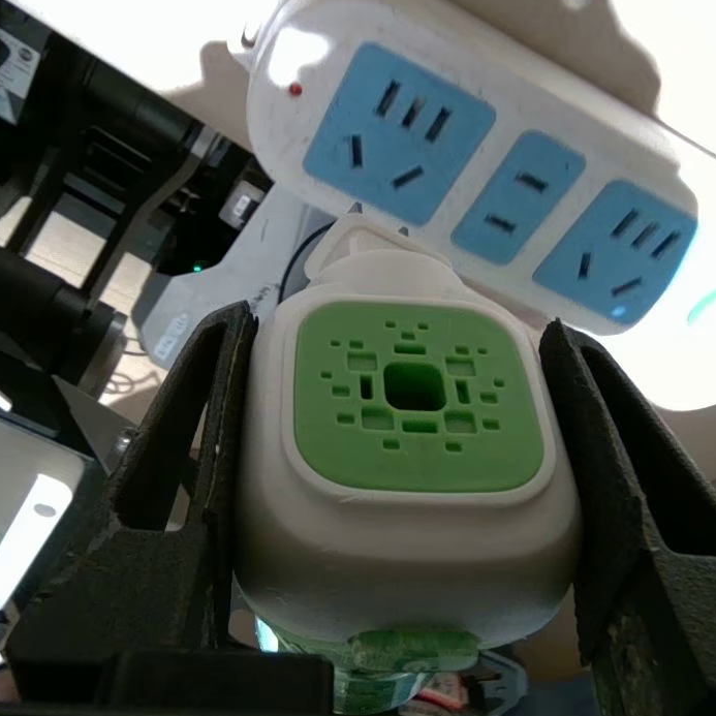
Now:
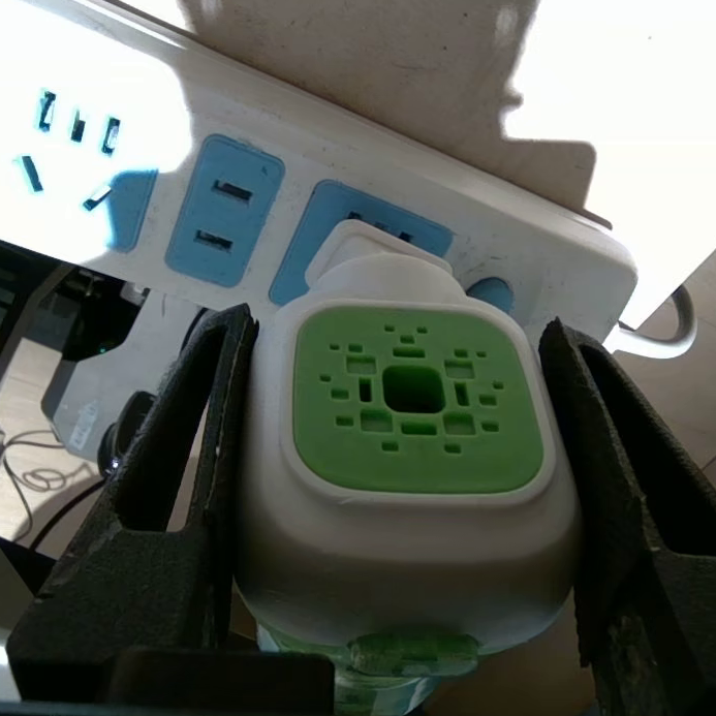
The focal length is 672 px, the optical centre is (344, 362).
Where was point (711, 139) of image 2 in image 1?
out of view
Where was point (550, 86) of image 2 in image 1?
out of view
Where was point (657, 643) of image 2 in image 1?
on the gripper
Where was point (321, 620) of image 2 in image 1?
on the gripper
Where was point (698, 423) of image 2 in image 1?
out of view
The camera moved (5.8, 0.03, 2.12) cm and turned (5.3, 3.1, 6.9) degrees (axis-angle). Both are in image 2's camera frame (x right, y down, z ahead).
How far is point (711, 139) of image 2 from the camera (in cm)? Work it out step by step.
Match in image 1: out of view, so can't triangulate
Depth: about 17.1 cm
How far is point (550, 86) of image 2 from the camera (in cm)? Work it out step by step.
Match in image 1: out of view, so can't triangulate
Depth: about 16.3 cm
